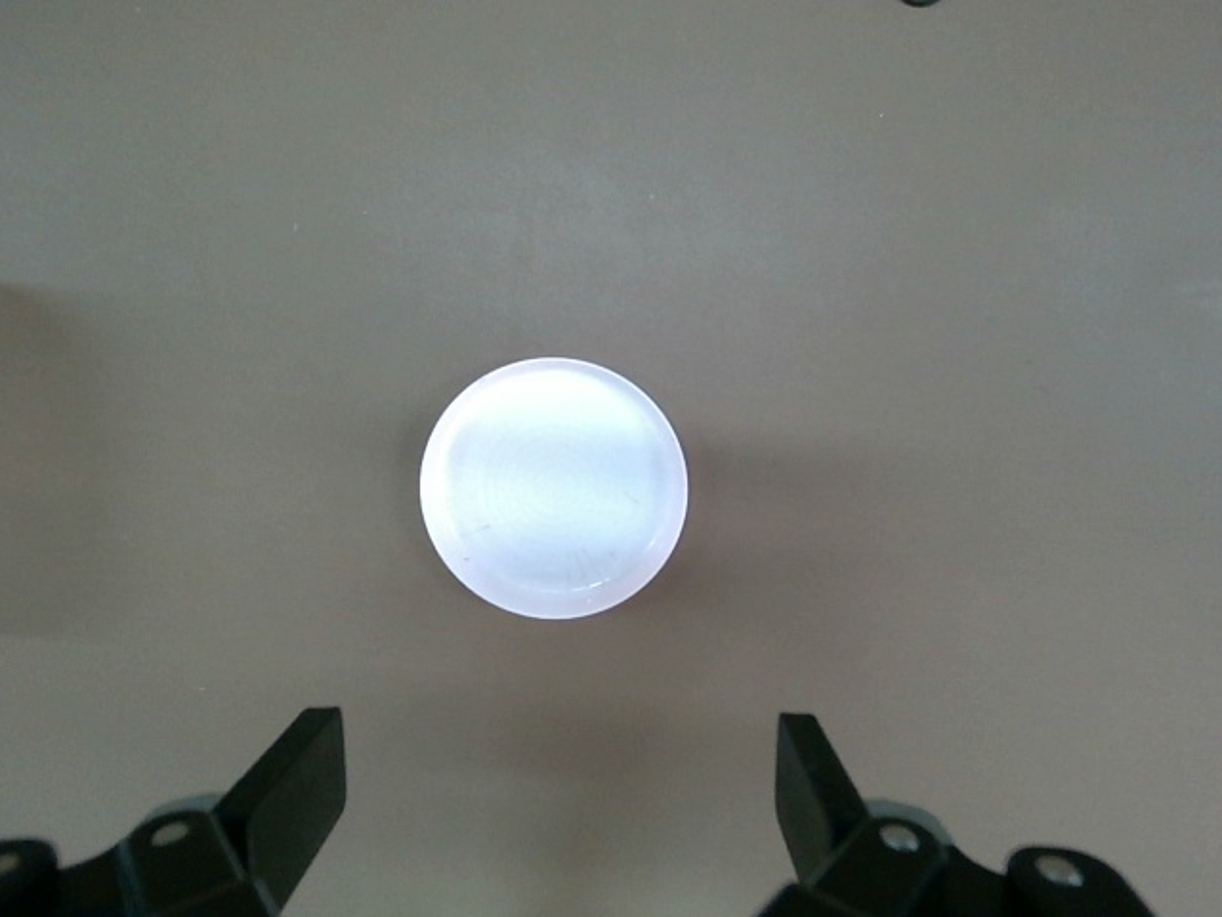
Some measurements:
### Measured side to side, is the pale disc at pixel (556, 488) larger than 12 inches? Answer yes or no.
no

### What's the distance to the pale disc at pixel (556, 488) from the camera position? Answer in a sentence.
From the viewpoint of this photo, the pale disc at pixel (556, 488) is 20.7 inches away.

